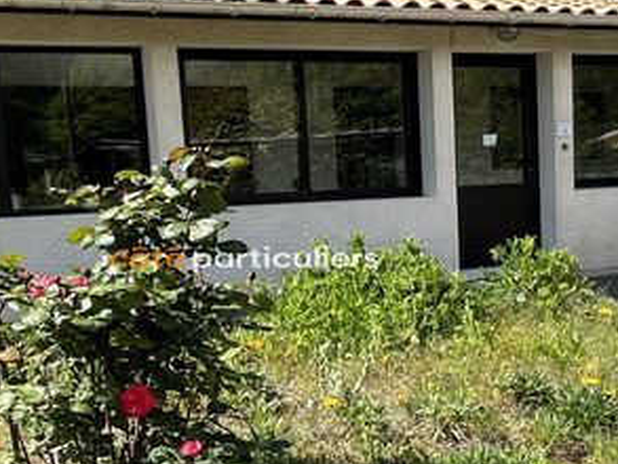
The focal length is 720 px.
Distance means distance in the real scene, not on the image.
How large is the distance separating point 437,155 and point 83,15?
3.76 m

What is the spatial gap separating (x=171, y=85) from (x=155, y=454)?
494 cm

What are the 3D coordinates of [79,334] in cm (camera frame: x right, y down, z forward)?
(-76, 34, 230)

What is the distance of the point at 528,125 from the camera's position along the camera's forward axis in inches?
337

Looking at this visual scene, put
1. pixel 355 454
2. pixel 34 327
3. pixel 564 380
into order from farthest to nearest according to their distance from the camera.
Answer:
pixel 564 380 → pixel 355 454 → pixel 34 327

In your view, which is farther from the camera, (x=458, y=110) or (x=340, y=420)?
(x=458, y=110)

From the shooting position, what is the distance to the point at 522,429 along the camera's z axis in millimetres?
3599

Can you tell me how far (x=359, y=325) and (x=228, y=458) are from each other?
2.76 metres

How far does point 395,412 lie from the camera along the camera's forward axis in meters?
3.78

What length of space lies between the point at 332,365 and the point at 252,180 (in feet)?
10.7

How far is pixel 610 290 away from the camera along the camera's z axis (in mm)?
7564

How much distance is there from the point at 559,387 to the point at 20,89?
5.06 meters

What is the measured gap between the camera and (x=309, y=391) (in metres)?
4.05

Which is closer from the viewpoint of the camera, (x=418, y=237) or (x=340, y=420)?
(x=340, y=420)

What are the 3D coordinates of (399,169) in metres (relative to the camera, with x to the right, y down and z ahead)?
(0.96, -0.66, 8.00)

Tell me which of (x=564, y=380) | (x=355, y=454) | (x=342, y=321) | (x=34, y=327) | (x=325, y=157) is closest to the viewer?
(x=34, y=327)

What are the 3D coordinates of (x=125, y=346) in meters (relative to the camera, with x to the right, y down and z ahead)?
(-0.59, 0.37, 2.24)

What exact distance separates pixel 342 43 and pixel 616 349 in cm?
394

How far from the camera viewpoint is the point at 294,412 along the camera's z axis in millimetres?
3728

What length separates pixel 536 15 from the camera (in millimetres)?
7280

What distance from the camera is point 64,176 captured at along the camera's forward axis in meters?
6.61

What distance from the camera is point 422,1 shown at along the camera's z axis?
7.25 m

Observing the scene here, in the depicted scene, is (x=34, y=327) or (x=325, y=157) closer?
(x=34, y=327)
